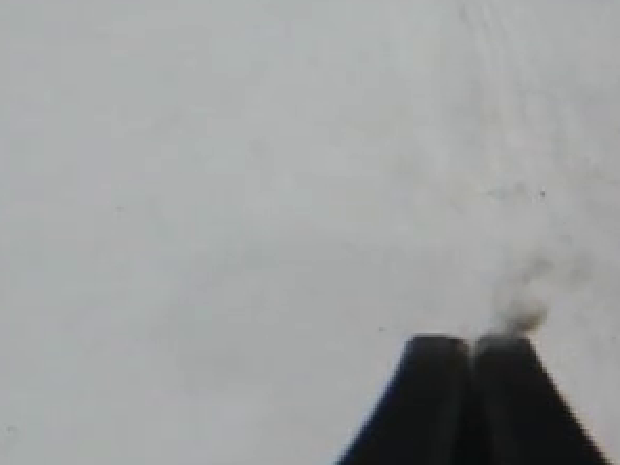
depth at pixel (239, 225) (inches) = 11
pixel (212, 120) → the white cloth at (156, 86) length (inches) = 1
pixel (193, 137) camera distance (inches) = 12
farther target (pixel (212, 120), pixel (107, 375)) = pixel (212, 120)
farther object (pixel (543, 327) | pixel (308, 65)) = pixel (308, 65)
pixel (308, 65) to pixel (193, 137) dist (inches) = 2
